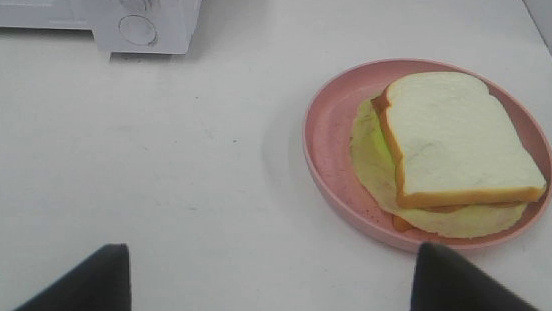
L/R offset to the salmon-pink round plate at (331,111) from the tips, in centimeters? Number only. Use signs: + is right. +6.3
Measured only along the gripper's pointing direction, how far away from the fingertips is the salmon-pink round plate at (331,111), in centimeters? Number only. 35.2
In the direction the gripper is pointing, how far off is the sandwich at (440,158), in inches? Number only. 10.1
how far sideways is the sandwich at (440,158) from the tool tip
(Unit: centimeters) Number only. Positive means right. +13.5
